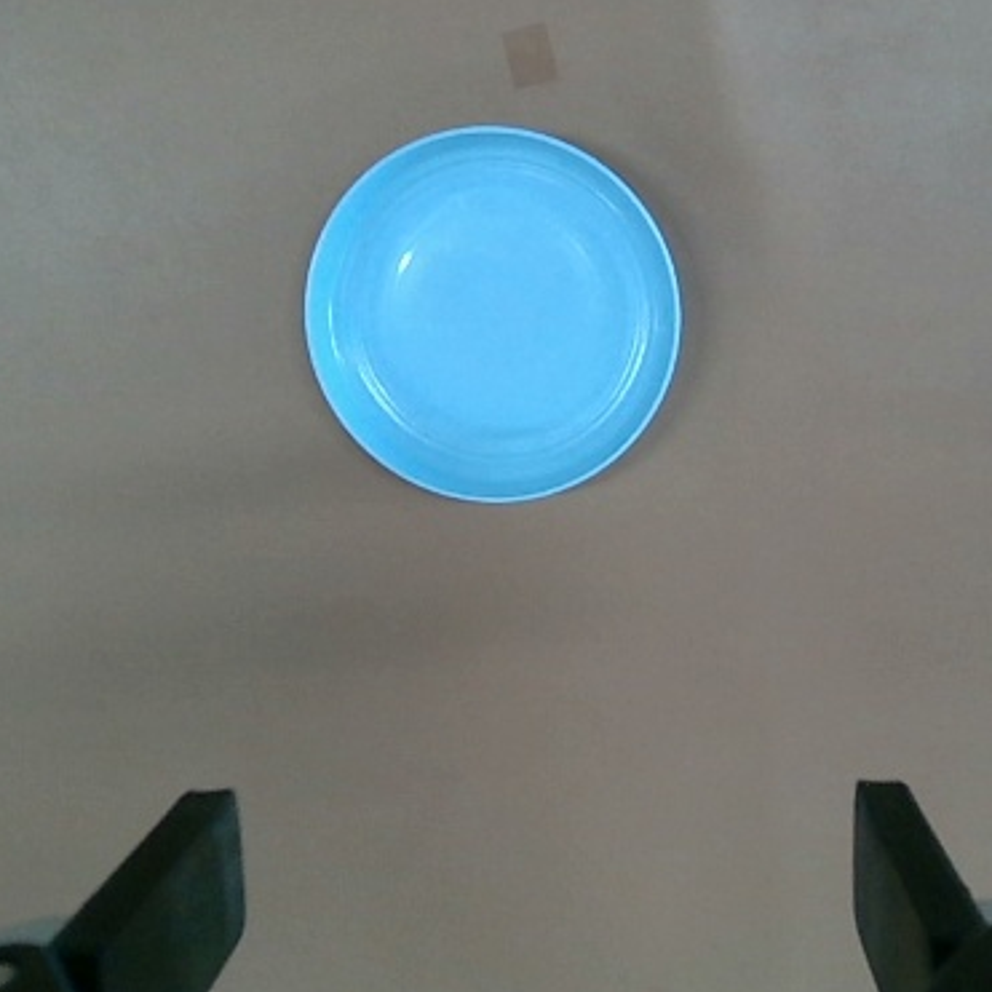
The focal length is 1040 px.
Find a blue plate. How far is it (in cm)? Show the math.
Pixel: (493, 295)
Endpoints: (306, 314), (680, 314)
Size in pixels = 680 − 306 = 374 px
True size ≈ 19.8 cm
Distance from the camera = focal length × true size / size in pixels = 1040 × 19.8 / 374 = 55.1 cm
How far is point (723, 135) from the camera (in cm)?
55.0
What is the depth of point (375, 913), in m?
0.631
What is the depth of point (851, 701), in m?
0.603
